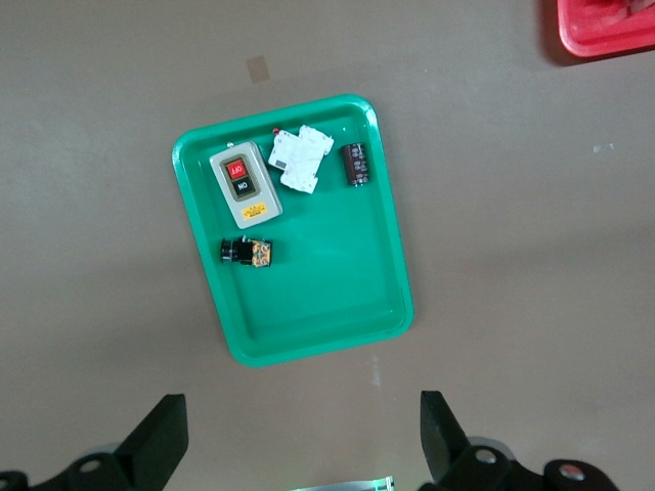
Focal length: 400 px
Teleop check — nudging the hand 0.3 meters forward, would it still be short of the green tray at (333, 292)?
yes
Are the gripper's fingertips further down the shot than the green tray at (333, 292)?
Yes.
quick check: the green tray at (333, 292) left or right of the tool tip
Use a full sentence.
From the hand's current position, the green tray at (333, 292) is to the right.
